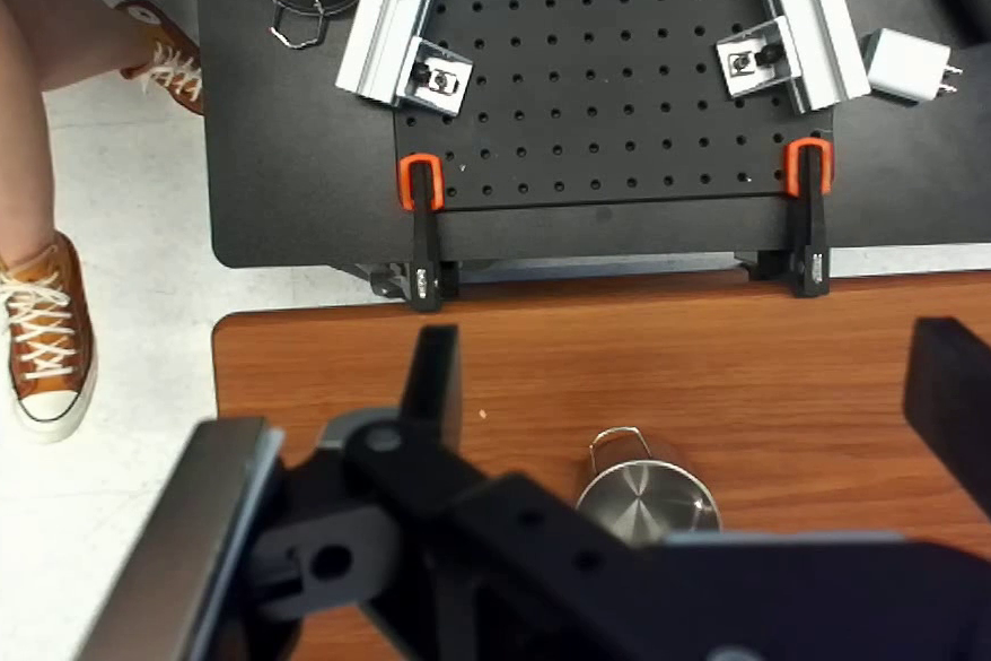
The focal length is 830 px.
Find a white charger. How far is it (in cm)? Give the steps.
Pixel: (911, 63)
Endpoints: (863, 56), (944, 76)
Span in pixels = √((944 − 863)² + (76 − 56)²) = 83 px
Physical span ≈ 5.5 cm
Depth = focal length × physical span / span in pixels = 830 × 5.5 / 83 = 55.0 cm
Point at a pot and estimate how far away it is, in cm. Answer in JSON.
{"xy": [647, 497], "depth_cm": 57.0}
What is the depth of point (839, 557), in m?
0.093
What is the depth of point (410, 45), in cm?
56.6
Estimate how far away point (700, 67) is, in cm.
57.9
